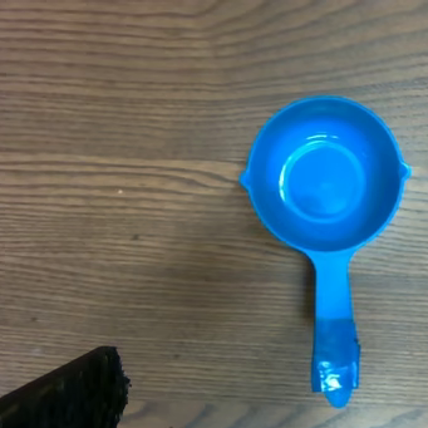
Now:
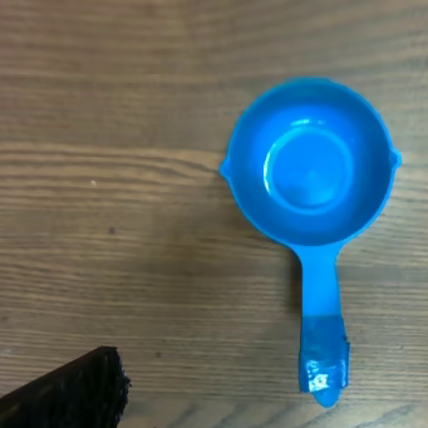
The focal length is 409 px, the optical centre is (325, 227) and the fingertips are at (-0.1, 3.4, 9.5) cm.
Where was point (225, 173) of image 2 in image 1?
[246, 184]
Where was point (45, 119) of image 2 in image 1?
[79, 133]
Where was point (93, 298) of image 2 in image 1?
[117, 300]
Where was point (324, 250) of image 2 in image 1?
[336, 257]
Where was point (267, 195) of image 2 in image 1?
[283, 204]
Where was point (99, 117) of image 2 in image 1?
[128, 130]
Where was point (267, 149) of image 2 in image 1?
[284, 162]
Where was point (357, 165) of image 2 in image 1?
[368, 177]
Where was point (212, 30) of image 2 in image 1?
[234, 52]
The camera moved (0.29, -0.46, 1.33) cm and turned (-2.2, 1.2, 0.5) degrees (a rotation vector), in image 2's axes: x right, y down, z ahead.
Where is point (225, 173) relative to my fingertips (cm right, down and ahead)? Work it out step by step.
In image 1: (246, 184)
Lens distortion: small
Without the rotation = (246, 184) rotated by (2.2, -1.2, -0.5) degrees = (236, 169)
Shift in x = 236 − 225 = 11 px
Pixels from centre = 236 − 325 = -89 px
Depth = (focal length × move right − pixels from centre × move ahead) ÷ shift = (409 × 0.29 − (-89) × 1.33) ÷ 11 = (118.61 − (-118.37)) ÷ 11 = 236.98 ÷ 11 = 21.5 cm
Right of the camera = (x − centre x) × depth ÷ focal length = (225 − 325) × 21.5 ÷ 409 = -5.3 cm
Down from the camera = (y − centre y) × depth ÷ focal length = (173 − 227) × 21.5 ÷ 409 = -2.8 cm
From the fingertips = (right, down, depth) − fingertips = (-5.3, -2.8, 21.5) − (-0.1, 3.4, 9.5) = (-5.2, -6.2, 12.0) cm
Would closing now pinch that exact spot? no
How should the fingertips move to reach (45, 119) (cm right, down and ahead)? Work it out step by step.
In image 1: (79, 133)
Lens distortion: small
Without the rotation = (79, 133) rotated by (2.2, -1.2, -0.5) degrees = (64, 117)
Shift in x = 64 − 45 = 19 px
Pixels from centre = 64 − 325 = -261 px
Depth = (focal length × move right − pixels from centre × move ahead) ÷ shift = (409 × 0.29 − (-261) × 1.33) ÷ 19 = (118.61 − (-347.13)) ÷ 19 = 465.74 ÷ 19 = 24.5 cm
Right of the camera = (x − centre x) × depth ÷ focal length = (45 − 325) × 24.5 ÷ 409 = -16.8 cm
Down from the camera = (y − centre y) × depth ÷ focal length = (119 − 227) × 24.5 ÷ 409 = -6.5 cm
From the fingertips = (right, down, depth) − fingertips = (-16.8, -6.5, 24.5) − (-0.1, 3.4, 9.5) = (-16.7, -9.9, 15.0) cm
Would closing now pinch that exact spot? no
